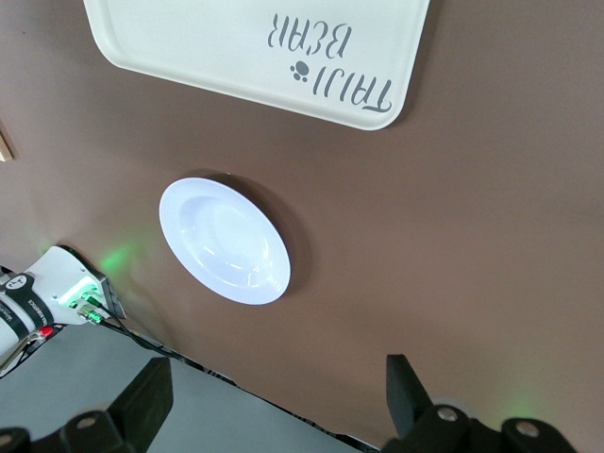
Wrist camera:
Q: Please tell me the depth of the spot at pixel (415, 109) as seen from the camera. Answer in centimeters.
A: About 33.4 centimeters from the camera.
Q: Please tell me the depth of the plate at (225, 241) as seen from the camera. Answer in centimeters.
A: About 55.2 centimeters from the camera.
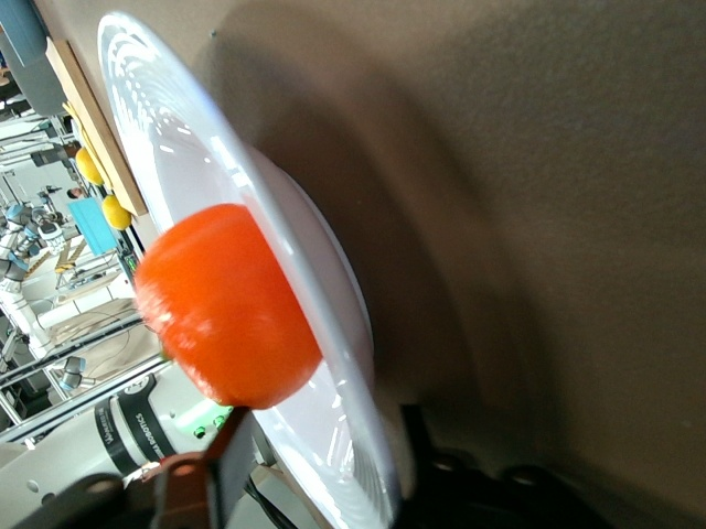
Q: Please tell me the depth of the plate at (167, 144) as seen from the camera. Answer in centimeters.
A: About 18.4 centimeters from the camera.
Q: Please tell me the depth of the orange at (226, 303) as seen from the camera. Answer in centimeters.
A: About 12.9 centimeters from the camera.
